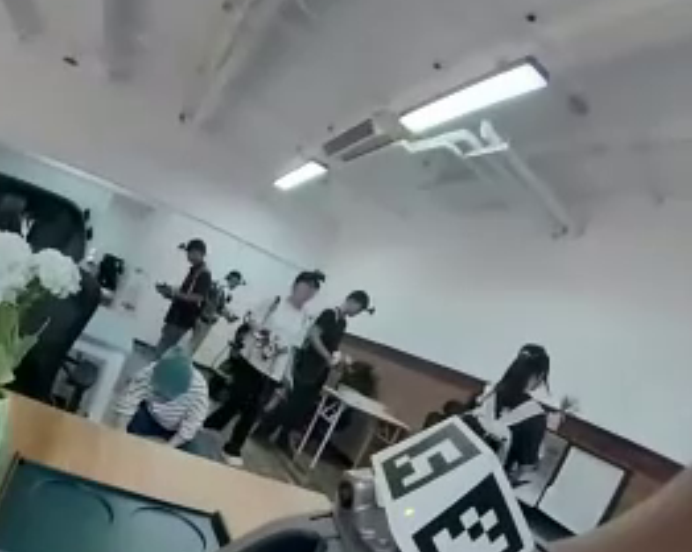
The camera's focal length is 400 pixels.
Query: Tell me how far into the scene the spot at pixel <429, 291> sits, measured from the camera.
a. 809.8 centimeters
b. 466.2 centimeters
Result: b.
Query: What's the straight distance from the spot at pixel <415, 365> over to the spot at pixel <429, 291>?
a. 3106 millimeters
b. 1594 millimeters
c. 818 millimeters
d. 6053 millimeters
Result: c.
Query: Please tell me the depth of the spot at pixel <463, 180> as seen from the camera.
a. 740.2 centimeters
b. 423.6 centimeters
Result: b.
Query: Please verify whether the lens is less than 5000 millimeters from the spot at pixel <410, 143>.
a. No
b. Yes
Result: b.
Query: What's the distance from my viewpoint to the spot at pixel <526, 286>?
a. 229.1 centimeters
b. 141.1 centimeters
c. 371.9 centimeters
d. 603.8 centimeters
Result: c.
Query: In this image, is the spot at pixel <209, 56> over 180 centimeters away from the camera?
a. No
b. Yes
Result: b.
